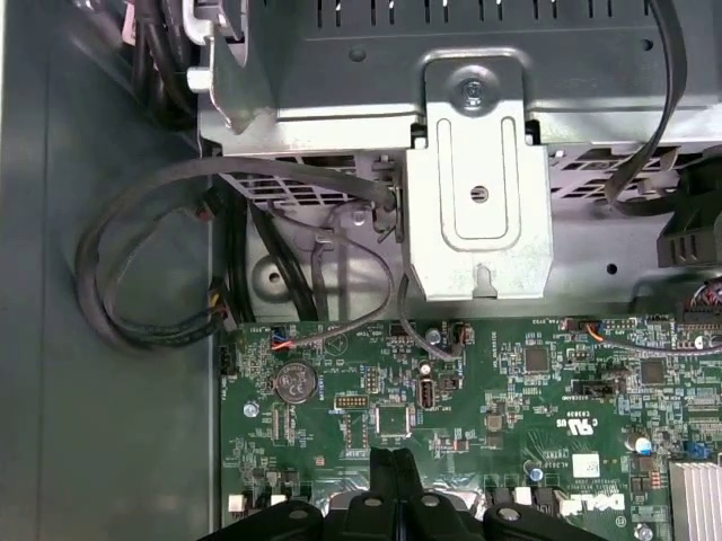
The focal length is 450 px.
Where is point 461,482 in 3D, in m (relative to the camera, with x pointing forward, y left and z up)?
(0.223, -0.051, -0.104)

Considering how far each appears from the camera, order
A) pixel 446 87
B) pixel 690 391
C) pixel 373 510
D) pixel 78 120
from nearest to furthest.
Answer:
pixel 373 510 → pixel 78 120 → pixel 446 87 → pixel 690 391

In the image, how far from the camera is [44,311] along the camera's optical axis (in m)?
0.11

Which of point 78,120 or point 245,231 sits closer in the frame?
point 78,120

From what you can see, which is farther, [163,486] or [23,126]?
[163,486]

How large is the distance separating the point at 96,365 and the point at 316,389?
0.12 metres

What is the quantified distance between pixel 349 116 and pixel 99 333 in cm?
10.6

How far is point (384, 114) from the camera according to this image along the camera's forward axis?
155 mm

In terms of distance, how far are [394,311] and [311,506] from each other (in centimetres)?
14.4

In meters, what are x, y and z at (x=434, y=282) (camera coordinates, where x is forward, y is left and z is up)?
(0.149, -0.024, -0.002)

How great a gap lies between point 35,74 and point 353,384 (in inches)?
6.95

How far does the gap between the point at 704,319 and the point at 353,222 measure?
18.4 centimetres

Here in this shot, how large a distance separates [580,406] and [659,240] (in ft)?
0.30

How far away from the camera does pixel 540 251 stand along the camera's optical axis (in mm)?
148

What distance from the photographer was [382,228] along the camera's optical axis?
0.17m

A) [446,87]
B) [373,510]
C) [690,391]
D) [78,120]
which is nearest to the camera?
[373,510]

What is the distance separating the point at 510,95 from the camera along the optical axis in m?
0.15

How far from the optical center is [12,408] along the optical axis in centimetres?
10.2

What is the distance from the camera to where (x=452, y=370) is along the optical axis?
0.746ft

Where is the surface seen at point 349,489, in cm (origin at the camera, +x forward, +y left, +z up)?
(22.5, 0.6, -10.9)

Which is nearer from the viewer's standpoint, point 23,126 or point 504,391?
point 23,126

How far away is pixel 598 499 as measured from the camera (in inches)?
8.67

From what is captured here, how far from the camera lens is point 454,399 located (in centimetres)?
22.6
